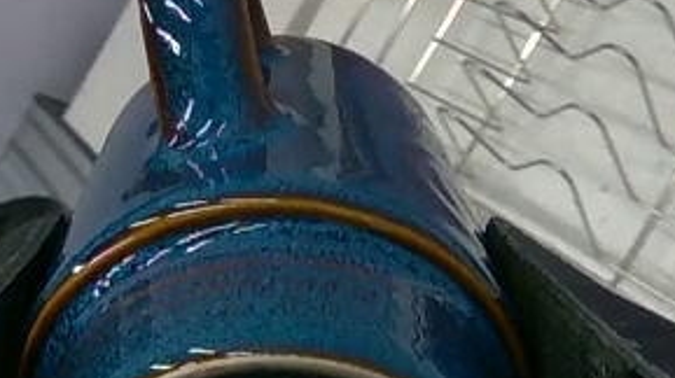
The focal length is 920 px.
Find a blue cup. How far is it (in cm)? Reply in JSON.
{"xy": [274, 367], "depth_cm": 9.0}
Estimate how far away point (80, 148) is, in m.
0.788
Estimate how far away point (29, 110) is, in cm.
86.4
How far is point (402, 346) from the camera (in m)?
0.094
